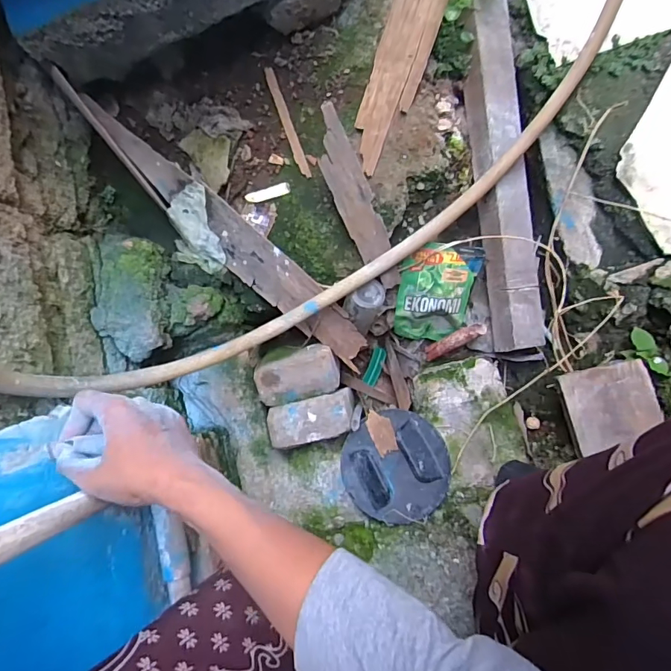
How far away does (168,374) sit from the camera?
51.0 centimetres

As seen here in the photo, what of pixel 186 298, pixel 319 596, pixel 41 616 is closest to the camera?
pixel 319 596

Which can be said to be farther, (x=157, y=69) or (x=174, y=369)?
(x=157, y=69)

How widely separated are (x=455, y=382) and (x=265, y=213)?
0.333 meters

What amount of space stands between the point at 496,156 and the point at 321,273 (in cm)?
26.8

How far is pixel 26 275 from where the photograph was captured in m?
0.448

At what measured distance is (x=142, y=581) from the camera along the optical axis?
0.472 m

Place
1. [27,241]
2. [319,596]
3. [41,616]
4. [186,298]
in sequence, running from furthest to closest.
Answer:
[186,298], [27,241], [41,616], [319,596]

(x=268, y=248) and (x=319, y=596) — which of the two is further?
(x=268, y=248)

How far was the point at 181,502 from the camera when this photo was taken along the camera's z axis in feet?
1.112

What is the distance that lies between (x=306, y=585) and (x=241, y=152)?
1.660ft

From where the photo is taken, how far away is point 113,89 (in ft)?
1.940

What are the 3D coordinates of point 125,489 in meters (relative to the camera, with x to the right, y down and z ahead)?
(-0.159, 0.117, 0.347)

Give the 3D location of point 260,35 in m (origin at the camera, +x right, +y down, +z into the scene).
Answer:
(-0.098, -0.391, 0.588)

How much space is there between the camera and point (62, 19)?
46.0 centimetres

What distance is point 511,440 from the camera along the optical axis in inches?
22.61

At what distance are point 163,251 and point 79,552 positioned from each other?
1.144 feet

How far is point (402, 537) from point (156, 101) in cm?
64.7

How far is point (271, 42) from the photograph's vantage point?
58.0 centimetres

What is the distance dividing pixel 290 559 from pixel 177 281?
38.8cm

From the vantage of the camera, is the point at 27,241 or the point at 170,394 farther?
the point at 170,394

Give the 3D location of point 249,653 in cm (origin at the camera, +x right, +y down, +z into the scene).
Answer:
(-7.3, 26.8, 38.7)

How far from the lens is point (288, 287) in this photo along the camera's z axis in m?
0.600
